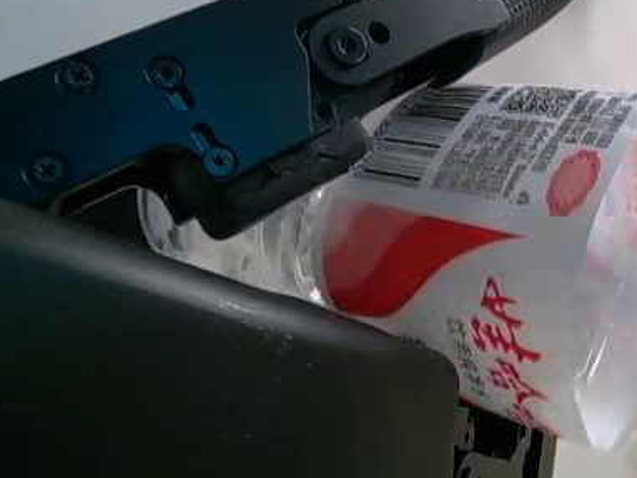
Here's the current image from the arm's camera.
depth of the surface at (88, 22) Around 0.144 meters
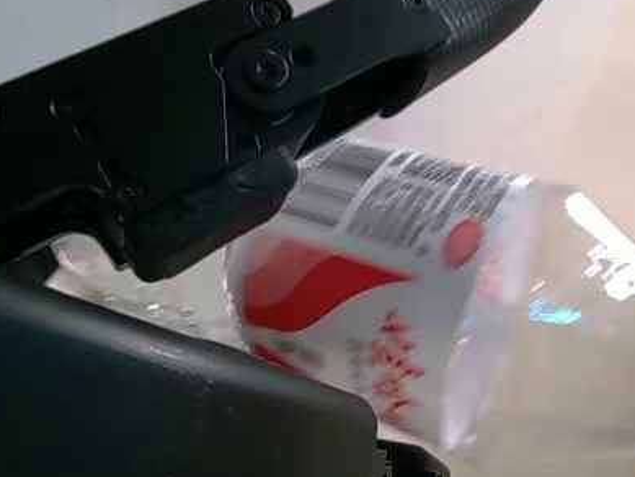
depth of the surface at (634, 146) Around 0.926 meters
